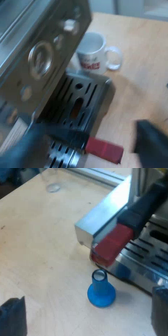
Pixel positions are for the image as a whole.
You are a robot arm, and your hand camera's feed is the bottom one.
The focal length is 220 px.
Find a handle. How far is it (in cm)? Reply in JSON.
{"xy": [146, 203], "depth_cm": 24.5}
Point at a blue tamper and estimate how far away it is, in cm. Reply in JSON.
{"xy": [101, 292], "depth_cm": 37.1}
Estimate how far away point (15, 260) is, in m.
0.48
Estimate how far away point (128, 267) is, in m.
0.37
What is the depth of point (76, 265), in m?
0.45
